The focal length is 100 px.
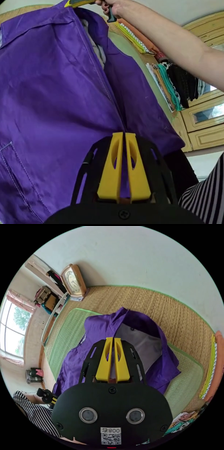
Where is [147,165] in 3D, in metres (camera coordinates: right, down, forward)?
(0.029, 0.043, 0.071)

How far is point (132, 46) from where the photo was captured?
680 mm

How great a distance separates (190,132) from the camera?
48.01 inches

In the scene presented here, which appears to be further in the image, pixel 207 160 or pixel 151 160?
pixel 207 160

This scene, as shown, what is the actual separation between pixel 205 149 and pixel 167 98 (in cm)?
133.0

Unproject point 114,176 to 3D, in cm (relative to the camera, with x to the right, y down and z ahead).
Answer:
(0.1, 4.7, 6.5)

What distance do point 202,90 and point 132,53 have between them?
0.72 m

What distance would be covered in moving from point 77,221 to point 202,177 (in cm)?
212.1

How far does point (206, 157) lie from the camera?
3.310 ft

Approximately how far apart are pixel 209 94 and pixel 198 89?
53.2 cm

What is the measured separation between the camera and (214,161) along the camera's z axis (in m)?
0.92

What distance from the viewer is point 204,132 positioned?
41.82 inches

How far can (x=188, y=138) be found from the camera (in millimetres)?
1255

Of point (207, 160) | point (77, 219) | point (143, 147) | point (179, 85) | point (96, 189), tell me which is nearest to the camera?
point (77, 219)

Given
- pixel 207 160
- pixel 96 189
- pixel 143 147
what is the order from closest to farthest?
1. pixel 96 189
2. pixel 143 147
3. pixel 207 160

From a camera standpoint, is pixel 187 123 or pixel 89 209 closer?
pixel 89 209

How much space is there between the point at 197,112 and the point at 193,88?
60.7 cm

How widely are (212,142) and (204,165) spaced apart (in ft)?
1.39

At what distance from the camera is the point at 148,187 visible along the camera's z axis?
5.4 centimetres

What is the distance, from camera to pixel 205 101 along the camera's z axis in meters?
1.02

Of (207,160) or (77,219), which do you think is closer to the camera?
(77,219)

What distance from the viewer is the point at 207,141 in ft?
3.41

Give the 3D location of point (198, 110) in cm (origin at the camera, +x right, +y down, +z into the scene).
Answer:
(117.3, -9.0, 111.4)
